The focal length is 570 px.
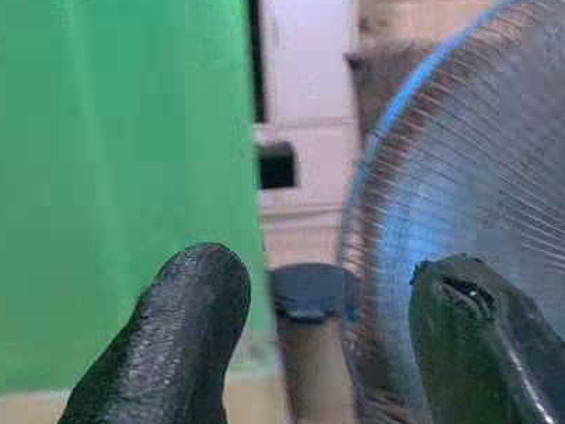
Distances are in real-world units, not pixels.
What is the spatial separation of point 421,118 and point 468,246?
0.294 feet

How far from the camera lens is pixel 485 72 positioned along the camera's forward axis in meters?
0.359

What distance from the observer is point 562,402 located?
0.061 metres

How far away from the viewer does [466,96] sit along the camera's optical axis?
363 millimetres

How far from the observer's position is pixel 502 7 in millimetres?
355

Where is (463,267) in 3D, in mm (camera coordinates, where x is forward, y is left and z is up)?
(89, -28, -9)

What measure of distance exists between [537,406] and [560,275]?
1.101ft

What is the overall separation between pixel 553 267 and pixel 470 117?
0.110 metres

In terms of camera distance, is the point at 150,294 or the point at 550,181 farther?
the point at 550,181

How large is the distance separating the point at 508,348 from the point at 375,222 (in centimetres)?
33.5

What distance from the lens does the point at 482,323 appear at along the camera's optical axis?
7.3 cm

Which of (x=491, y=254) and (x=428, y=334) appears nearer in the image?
(x=428, y=334)

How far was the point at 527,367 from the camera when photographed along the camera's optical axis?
0.214 feet

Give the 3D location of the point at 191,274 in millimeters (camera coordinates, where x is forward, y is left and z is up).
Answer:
(83, 13, -9)

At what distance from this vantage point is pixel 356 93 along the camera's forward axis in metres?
0.667

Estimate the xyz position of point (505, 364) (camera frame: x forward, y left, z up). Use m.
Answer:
(0.067, -0.026, -0.018)

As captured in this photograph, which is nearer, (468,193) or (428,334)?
(428,334)

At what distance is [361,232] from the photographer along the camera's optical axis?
0.410m

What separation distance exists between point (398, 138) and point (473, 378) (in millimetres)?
322

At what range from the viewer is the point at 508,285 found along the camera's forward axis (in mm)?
80

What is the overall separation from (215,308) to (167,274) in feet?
0.038
